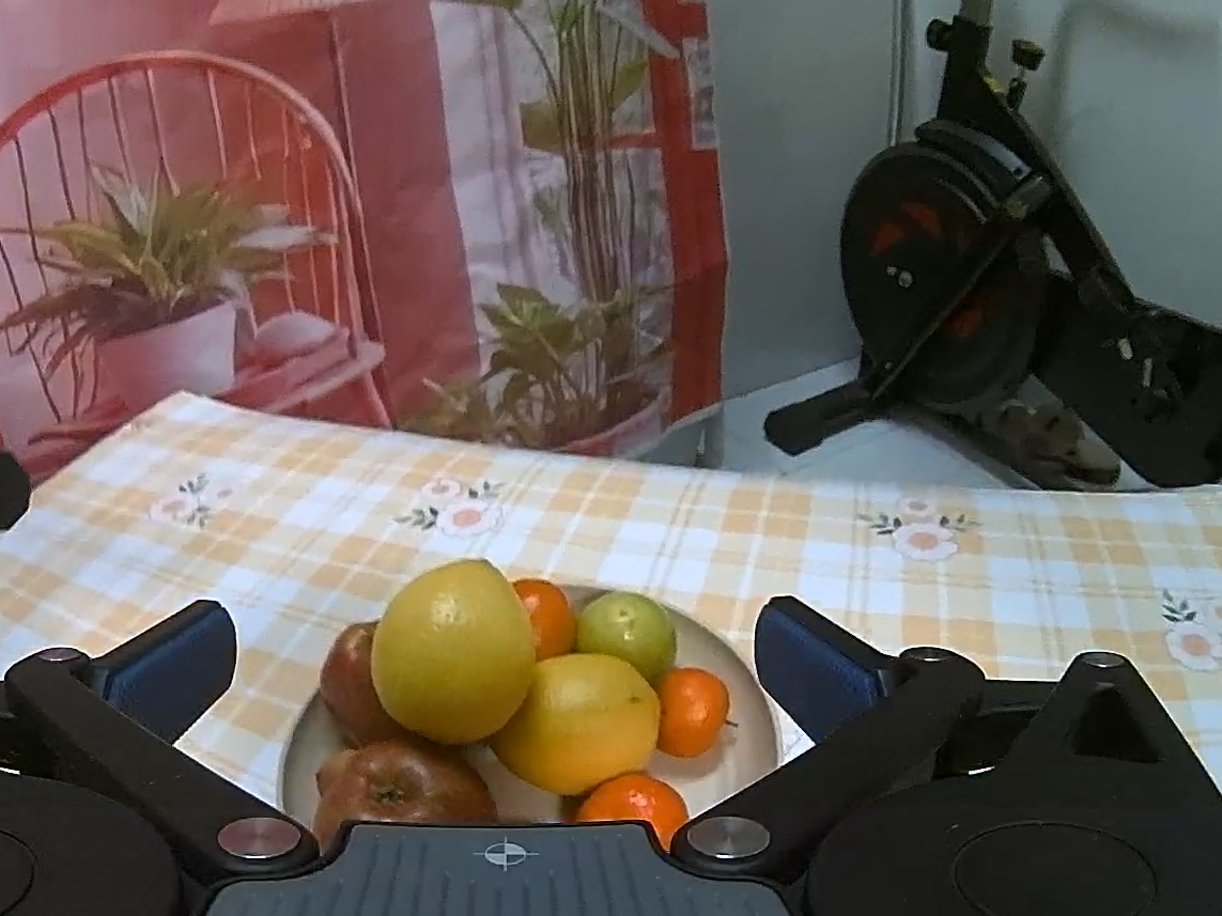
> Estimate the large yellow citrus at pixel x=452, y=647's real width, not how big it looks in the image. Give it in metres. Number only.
0.057
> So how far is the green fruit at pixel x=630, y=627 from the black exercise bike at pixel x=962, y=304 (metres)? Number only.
1.118
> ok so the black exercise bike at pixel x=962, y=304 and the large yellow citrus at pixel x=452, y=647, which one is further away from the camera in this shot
black exercise bike
